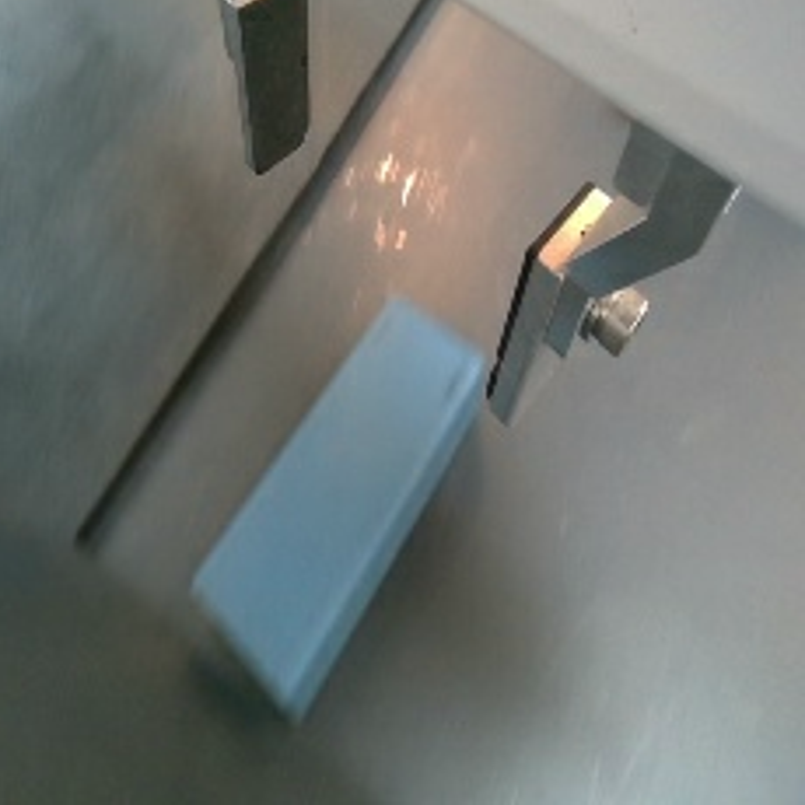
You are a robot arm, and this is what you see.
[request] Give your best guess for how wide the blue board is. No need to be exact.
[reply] 0.04 m
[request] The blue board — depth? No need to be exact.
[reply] 0.16 m
